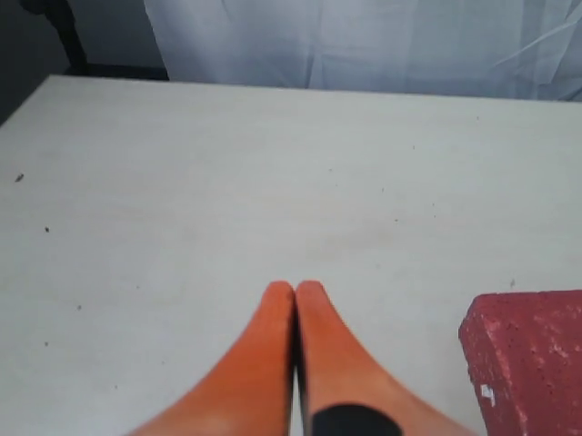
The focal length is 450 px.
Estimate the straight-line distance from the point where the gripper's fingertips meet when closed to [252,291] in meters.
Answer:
0.214

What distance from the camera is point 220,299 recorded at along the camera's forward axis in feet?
1.066

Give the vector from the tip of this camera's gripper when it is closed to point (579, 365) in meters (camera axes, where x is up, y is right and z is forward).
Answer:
(-0.055, 0.149, 0.115)

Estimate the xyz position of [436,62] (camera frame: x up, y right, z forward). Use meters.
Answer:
(0.150, 0.163, 0.498)

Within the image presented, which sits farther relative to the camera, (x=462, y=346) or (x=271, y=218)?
(x=271, y=218)

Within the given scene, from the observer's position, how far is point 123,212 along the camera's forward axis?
38.7 centimetres

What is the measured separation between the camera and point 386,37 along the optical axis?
0.487m

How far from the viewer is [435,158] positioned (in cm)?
42.1

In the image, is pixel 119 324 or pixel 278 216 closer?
pixel 119 324

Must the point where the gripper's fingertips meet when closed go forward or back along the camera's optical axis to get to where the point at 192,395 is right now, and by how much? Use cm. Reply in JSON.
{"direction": "back", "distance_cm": 5.1}

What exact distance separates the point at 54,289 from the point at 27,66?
0.407m

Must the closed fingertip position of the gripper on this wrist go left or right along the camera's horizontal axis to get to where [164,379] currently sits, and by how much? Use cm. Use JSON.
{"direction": "left", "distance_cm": 8.1}

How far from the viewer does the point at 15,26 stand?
1.867 ft

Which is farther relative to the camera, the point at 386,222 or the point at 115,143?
the point at 115,143

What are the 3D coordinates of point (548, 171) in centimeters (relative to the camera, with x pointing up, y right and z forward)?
(2.4, 23.2, 40.6)

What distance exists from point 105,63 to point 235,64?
191 millimetres

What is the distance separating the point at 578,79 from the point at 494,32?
113 millimetres

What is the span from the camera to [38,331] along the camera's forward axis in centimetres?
31.3

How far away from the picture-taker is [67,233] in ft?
1.222

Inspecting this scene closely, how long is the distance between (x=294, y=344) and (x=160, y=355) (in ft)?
0.759

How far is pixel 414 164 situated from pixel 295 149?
0.113m

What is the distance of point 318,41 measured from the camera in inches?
19.74

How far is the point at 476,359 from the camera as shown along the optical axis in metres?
0.268

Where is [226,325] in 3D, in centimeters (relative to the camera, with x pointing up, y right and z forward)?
(-8.9, -4.3, 31.1)

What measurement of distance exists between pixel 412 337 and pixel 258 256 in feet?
0.414

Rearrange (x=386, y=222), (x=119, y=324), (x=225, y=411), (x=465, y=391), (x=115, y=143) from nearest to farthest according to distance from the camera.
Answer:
1. (x=225, y=411)
2. (x=465, y=391)
3. (x=119, y=324)
4. (x=386, y=222)
5. (x=115, y=143)

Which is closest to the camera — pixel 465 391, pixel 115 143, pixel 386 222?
pixel 465 391
